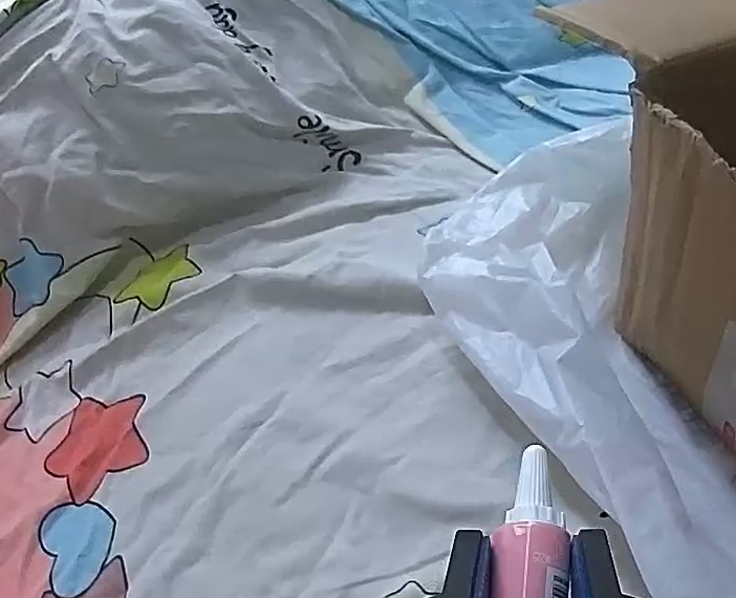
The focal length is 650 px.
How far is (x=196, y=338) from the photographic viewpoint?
41.7 cm

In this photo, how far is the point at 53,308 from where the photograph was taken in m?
0.457

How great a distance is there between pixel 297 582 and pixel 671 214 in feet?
0.784

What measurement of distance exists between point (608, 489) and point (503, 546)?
15.0cm

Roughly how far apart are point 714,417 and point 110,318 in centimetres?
39.9

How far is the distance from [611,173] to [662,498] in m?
0.224

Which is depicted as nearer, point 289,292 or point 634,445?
point 634,445

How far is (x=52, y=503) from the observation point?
358mm

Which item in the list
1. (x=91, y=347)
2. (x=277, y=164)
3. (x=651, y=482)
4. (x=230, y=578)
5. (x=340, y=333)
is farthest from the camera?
(x=277, y=164)

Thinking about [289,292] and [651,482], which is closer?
[651,482]

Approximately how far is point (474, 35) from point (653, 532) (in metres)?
0.477

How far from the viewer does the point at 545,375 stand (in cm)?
28.6

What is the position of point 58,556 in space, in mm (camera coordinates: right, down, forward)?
(-193, 140, 333)

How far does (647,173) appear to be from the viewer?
246mm

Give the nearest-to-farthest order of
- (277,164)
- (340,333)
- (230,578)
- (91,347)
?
(230,578) < (340,333) < (91,347) < (277,164)

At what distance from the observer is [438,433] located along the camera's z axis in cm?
32.8

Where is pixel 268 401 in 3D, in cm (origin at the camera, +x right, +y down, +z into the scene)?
(-5.8, 5.7, 36.9)

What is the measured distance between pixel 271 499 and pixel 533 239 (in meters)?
0.204

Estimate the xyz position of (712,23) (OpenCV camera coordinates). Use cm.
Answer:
(16.0, -14.4, 26.8)

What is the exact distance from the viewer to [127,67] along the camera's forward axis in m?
0.461

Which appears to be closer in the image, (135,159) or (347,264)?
(347,264)

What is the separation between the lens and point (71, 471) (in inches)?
14.63

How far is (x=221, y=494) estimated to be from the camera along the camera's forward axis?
336 millimetres
